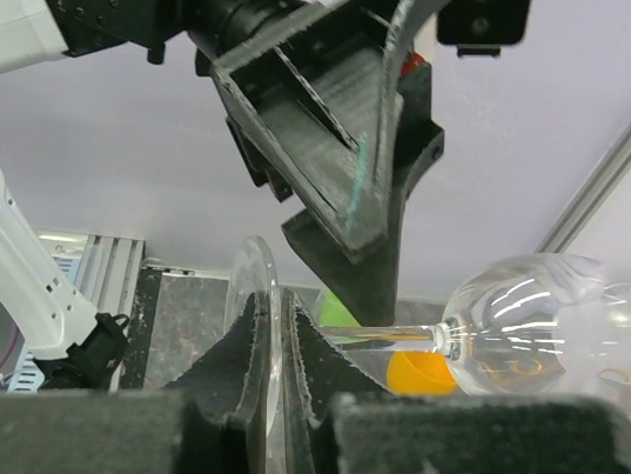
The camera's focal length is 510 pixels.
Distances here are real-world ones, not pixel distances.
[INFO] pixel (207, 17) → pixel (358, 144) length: 14.5 centimetres
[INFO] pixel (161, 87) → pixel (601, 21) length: 59.4 centimetres
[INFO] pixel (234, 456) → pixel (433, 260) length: 94.3 centimetres
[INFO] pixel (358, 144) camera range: 17.6 centimetres
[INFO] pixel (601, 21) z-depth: 70.2 centimetres
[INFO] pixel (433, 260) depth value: 96.2 centimetres
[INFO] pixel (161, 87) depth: 67.4 centimetres
